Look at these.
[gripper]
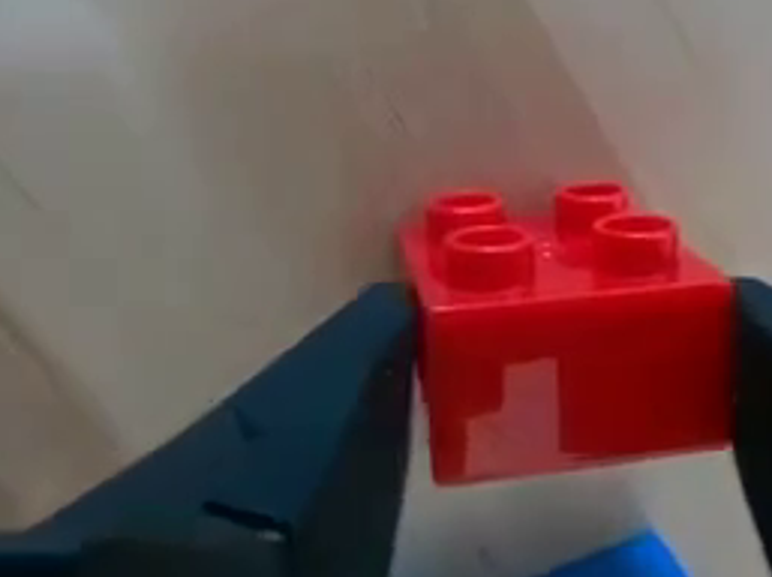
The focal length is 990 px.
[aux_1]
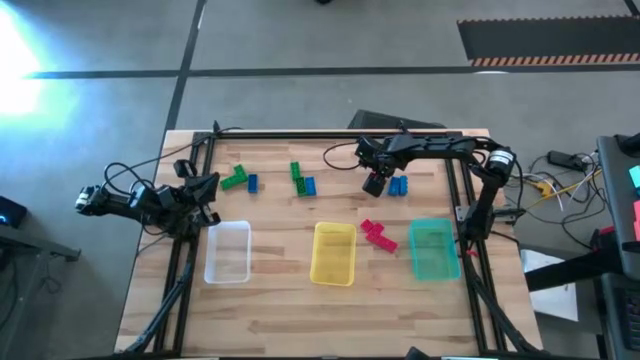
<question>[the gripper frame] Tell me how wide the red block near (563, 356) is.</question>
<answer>The width across the red block near (563, 356) works out to 3.2 centimeters.</answer>
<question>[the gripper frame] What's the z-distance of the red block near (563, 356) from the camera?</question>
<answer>The distance from the camera to the red block near (563, 356) comes out to 9.9 centimeters.</answer>
